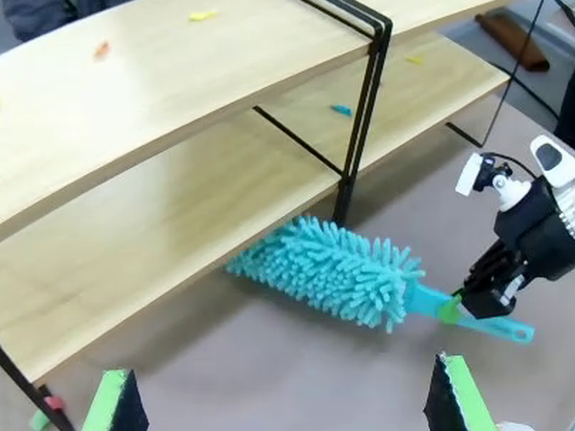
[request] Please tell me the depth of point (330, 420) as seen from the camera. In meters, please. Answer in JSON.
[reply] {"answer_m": 0.557}
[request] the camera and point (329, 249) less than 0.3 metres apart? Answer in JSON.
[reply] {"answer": false}
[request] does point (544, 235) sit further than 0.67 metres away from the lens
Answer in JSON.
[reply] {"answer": false}
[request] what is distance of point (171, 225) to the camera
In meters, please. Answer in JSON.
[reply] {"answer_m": 0.520}
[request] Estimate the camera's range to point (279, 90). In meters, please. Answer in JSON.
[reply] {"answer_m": 0.401}
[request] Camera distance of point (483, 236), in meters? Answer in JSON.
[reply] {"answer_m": 0.761}
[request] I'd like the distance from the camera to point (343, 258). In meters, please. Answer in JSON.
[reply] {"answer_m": 0.557}
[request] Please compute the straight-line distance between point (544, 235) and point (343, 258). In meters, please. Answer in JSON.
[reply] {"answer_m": 0.216}
